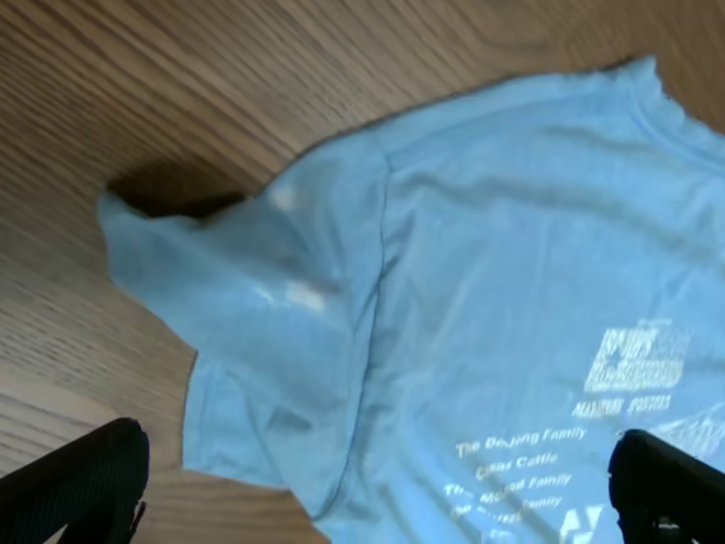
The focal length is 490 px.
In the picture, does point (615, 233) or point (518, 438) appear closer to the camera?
point (615, 233)

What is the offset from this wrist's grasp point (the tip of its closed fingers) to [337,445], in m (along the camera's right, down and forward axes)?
(-0.017, 0.068, 0.195)

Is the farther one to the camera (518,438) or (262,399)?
(518,438)

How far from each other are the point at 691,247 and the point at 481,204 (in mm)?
173

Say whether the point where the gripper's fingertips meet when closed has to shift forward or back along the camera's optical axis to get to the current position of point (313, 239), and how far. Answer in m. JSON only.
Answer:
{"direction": "forward", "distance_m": 0.153}

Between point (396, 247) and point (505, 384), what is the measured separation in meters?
0.127

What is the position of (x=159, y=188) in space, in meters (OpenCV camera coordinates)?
(-0.090, -0.037, 0.221)

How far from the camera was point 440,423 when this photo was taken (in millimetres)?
311

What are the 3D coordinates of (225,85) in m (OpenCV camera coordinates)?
(-0.059, -0.081, 0.215)

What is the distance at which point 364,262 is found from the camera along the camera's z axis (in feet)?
0.855

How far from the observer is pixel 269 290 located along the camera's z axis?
24.4cm

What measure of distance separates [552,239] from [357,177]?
129 mm

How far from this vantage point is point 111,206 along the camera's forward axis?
20.9cm

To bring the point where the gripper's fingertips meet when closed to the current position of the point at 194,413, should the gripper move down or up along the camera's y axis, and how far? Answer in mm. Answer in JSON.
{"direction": "down", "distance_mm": 40}

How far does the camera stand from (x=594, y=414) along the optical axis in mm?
352

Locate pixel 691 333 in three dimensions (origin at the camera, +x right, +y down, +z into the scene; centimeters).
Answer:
(24.7, 4.6, 35.6)

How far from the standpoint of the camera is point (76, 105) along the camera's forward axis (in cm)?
20.2

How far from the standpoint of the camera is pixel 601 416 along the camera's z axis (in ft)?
1.168

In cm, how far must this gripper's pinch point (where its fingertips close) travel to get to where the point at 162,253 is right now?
15.4

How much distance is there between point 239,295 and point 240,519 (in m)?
0.146

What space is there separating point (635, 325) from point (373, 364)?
19.3 centimetres

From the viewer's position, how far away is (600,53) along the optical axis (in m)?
0.261

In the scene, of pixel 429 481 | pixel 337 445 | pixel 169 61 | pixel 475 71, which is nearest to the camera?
pixel 169 61

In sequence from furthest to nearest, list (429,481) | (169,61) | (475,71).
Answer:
(429,481) → (475,71) → (169,61)

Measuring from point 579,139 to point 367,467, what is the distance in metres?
0.233

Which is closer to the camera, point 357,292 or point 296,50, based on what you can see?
point 296,50

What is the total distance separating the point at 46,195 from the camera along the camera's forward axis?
20.9cm
